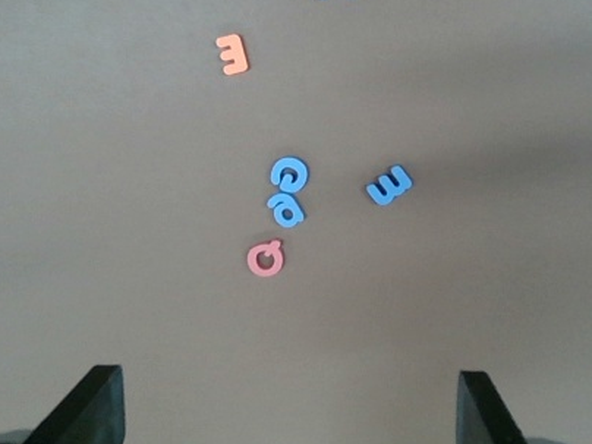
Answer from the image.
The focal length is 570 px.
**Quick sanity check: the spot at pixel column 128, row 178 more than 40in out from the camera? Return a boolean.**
False

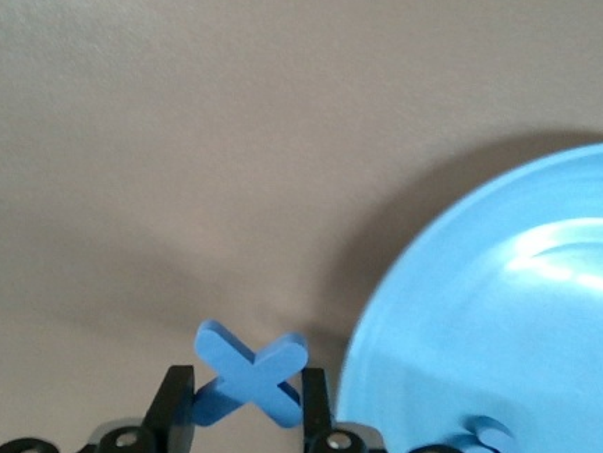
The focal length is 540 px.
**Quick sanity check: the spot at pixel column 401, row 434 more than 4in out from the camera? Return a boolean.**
True

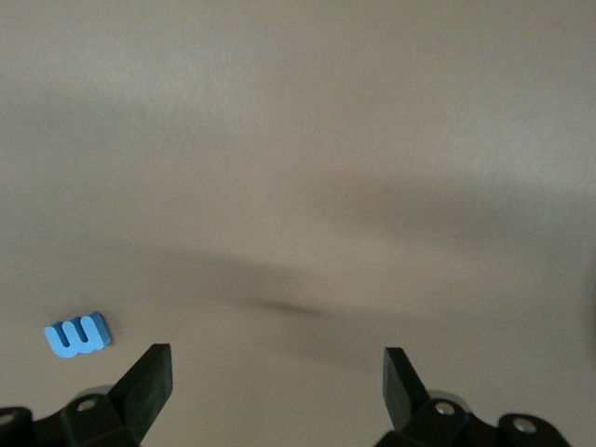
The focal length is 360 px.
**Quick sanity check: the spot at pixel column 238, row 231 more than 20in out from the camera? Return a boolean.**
False

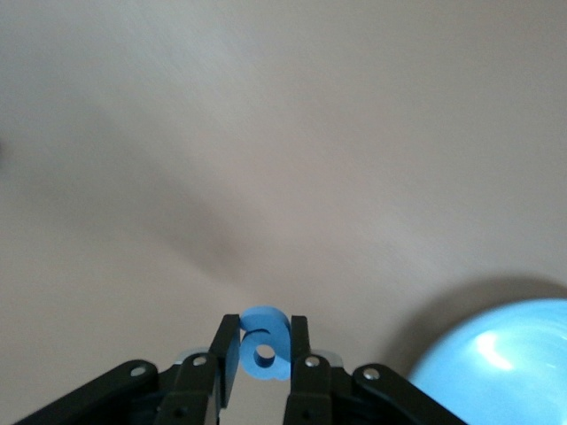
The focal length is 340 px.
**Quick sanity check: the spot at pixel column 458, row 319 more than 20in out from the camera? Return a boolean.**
False

